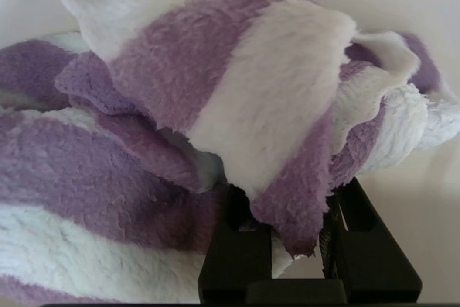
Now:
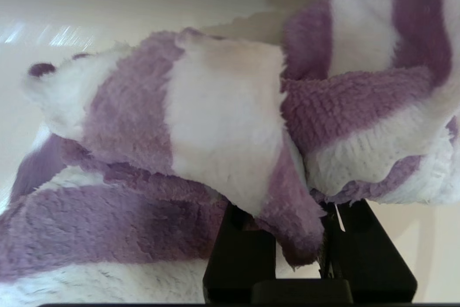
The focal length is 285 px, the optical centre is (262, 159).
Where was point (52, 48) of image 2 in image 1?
out of view
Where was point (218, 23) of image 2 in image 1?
out of view
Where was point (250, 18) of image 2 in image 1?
out of view
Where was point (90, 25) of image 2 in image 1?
out of view
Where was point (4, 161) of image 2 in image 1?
out of view
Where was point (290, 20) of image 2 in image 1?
out of view
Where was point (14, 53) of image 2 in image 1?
out of view
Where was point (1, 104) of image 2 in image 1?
out of view
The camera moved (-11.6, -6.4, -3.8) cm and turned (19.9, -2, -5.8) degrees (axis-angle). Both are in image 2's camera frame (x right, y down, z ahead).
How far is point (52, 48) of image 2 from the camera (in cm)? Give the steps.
Match in image 1: out of view, so can't triangulate
Depth ≈ 15.0 cm
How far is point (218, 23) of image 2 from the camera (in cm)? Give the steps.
Match in image 1: out of view, so can't triangulate
Depth ≈ 15.2 cm
